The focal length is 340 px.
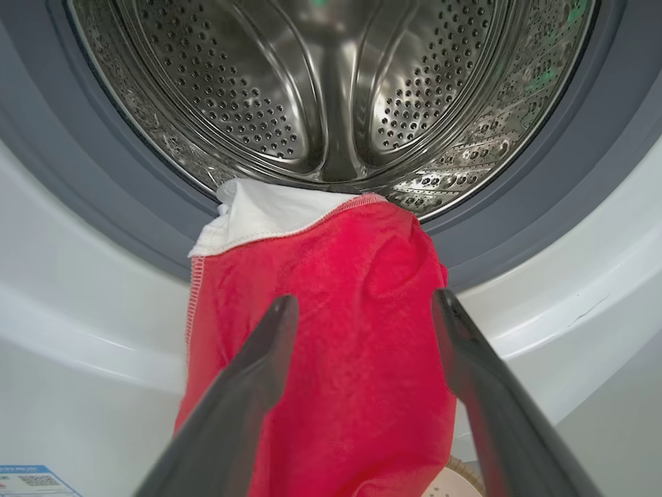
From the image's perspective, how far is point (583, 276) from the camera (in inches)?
8.46

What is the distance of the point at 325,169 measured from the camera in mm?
466

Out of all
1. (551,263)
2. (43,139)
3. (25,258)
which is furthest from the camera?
(551,263)

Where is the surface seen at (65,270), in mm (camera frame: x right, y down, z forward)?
(-126, 10, 172)

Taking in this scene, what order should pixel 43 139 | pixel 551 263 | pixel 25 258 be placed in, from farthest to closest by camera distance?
pixel 551 263 → pixel 25 258 → pixel 43 139

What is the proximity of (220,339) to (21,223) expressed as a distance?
9.7cm

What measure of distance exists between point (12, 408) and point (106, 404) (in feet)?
0.166

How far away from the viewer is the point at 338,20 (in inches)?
13.65

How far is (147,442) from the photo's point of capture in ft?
0.838

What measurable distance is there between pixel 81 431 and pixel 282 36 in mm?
383

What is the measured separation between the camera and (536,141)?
20.9cm

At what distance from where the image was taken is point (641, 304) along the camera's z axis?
0.221m

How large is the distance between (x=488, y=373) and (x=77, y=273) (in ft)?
0.617

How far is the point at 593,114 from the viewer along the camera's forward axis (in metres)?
0.170

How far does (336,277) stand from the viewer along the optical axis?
18.9 cm

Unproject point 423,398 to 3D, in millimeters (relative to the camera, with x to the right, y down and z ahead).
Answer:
(53, 87, 192)

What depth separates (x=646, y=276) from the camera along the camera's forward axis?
20.2cm

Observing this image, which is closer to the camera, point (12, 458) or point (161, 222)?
point (161, 222)

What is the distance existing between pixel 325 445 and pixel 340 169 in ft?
1.158

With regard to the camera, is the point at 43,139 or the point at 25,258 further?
the point at 25,258

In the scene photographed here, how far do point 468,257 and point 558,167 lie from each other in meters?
0.078

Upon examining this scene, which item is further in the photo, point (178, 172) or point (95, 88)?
point (178, 172)

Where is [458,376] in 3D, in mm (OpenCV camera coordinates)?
(30, 31, 78)
